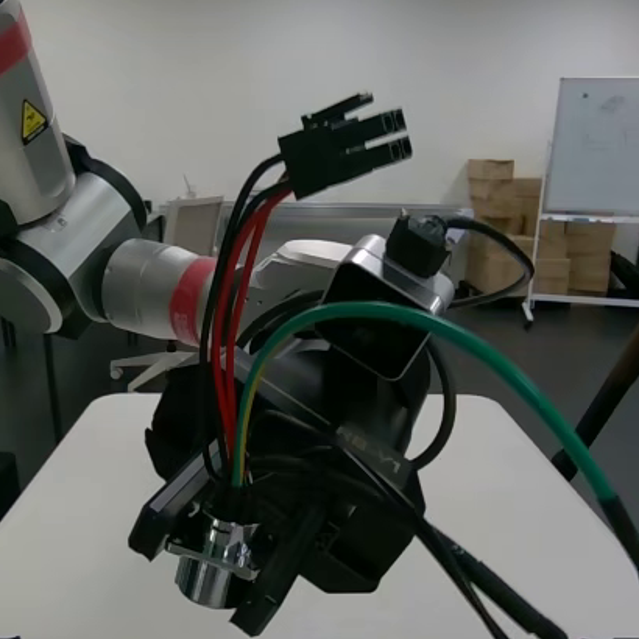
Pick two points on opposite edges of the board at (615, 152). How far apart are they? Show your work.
Physical size ≈ 90.2 cm
Endpoints: (613, 213), (618, 78)
Size in pixels = √((618 - 613)² + (213 - 78)²) = 135 px
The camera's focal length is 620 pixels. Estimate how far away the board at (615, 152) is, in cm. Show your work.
Depth = focal length · physical size / size in pixels = 620 · 90.2 / 135 = 414.3 cm
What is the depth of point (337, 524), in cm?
24.2
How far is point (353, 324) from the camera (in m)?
0.233
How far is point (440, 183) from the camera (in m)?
4.971
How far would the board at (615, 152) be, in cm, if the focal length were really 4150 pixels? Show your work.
Depth = focal length · physical size / size in pixels = 4150 · 90.2 / 135 = 2772.8 cm
